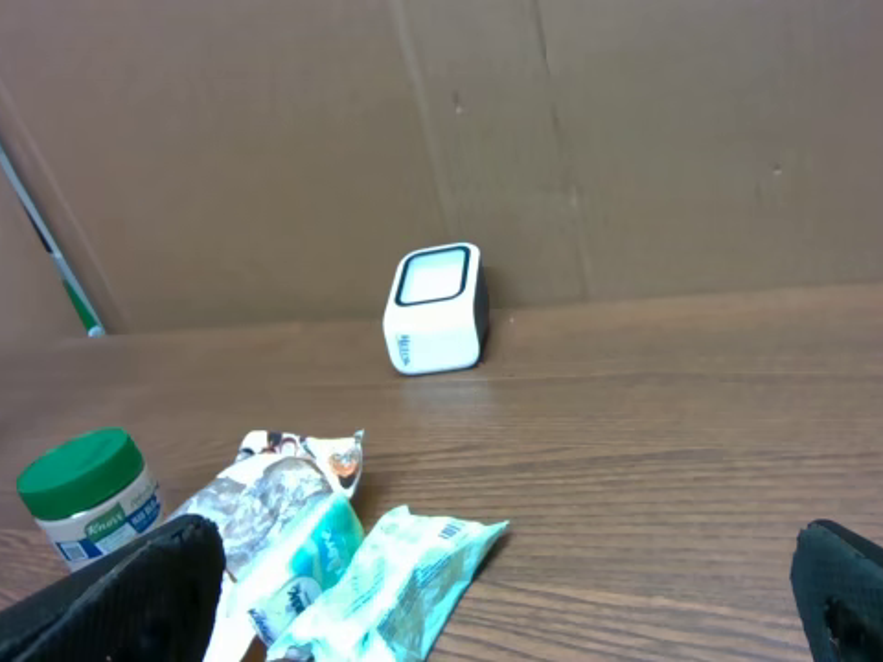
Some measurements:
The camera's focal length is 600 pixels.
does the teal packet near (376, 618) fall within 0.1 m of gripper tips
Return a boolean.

False

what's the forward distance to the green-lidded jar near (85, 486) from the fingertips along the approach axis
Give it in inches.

8.6

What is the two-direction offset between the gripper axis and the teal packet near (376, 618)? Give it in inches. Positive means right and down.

(-2.5, 6.6)

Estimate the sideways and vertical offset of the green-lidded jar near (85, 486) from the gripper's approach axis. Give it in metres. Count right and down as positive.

(-0.264, 0.169)

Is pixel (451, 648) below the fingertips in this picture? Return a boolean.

True

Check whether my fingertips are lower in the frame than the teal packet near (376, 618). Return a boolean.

False

